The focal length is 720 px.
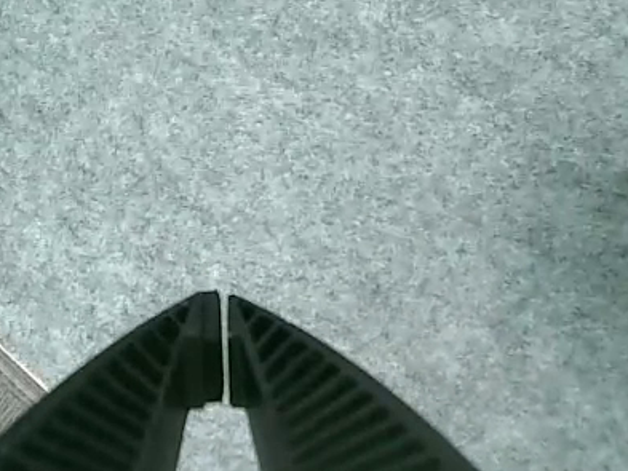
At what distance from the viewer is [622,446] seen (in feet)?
0.797

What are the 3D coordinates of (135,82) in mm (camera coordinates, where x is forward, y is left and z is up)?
(235, 59, 51)

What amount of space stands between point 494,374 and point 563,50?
10.5 cm

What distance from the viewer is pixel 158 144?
23.5 cm

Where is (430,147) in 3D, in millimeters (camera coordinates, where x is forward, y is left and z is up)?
(240, -38, 29)

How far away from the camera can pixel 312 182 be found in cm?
24.1

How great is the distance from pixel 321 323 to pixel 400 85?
8.2 cm

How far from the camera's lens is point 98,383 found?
10.5 centimetres

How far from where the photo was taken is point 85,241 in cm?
23.4

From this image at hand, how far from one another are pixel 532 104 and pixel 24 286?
17.5cm

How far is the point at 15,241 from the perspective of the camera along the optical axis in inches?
9.21

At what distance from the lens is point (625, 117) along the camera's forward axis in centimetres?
23.6

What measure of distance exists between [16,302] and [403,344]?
0.127 metres

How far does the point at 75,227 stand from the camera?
0.234 meters

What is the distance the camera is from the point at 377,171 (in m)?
0.241

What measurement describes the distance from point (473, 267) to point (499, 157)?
0.036 m

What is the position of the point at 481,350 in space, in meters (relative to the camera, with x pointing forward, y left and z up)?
(0.242, -0.053, -0.036)

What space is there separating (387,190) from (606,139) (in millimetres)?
69
